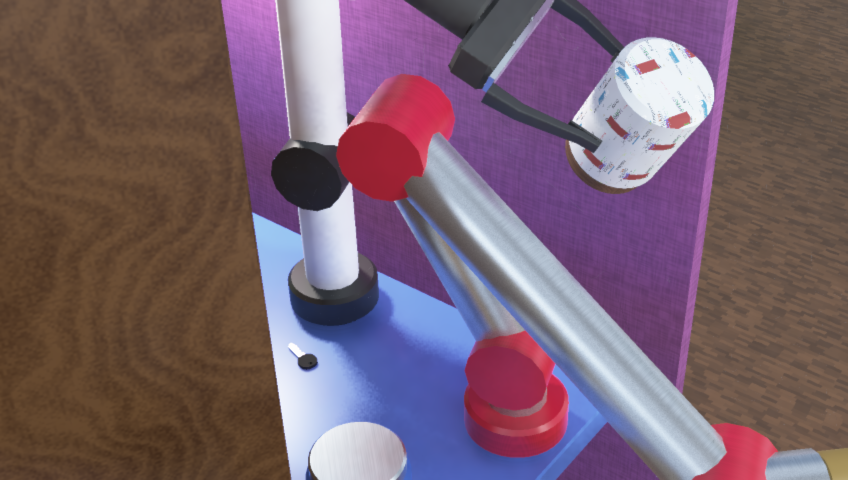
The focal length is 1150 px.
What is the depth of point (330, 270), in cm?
116.6
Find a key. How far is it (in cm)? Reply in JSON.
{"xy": [304, 358], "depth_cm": 114.4}
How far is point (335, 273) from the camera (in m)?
1.169
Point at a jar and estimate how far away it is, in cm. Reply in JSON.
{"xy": [640, 114], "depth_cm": 91.5}
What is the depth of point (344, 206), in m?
1.129
